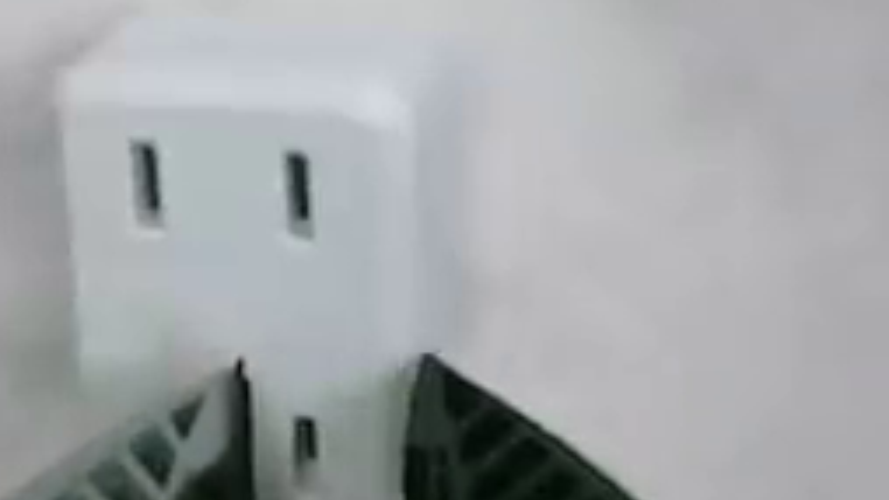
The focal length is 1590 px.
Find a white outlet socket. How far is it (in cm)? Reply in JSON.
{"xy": [257, 183], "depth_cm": 12.2}
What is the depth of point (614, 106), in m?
0.125
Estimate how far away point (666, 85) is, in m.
0.125
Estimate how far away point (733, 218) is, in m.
0.128
